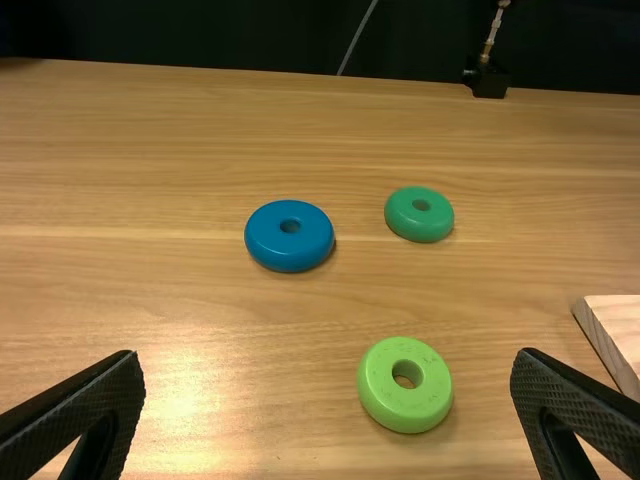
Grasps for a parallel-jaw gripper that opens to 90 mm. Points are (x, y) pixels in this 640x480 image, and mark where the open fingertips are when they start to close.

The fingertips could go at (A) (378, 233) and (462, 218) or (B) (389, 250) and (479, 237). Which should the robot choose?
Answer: A

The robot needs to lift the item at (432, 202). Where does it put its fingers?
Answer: [[372, 206], [464, 233]]

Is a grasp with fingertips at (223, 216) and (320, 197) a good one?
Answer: No

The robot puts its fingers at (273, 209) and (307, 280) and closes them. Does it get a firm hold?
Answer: Yes

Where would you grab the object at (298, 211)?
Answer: [[231, 240], [345, 243]]

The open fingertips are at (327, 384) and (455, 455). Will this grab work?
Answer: No

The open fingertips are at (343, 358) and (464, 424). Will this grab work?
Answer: Yes

